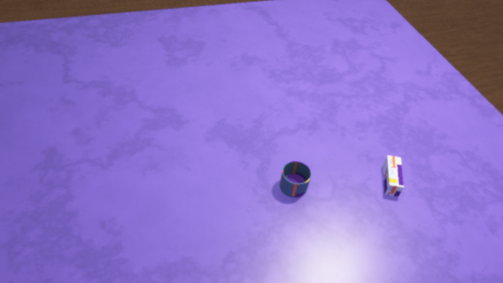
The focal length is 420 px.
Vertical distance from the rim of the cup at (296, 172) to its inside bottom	32 mm
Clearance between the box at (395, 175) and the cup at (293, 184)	129 mm
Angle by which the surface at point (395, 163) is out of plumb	90°
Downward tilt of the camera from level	47°
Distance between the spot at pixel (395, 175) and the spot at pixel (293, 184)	175 mm
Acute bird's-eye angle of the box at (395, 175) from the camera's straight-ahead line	5°
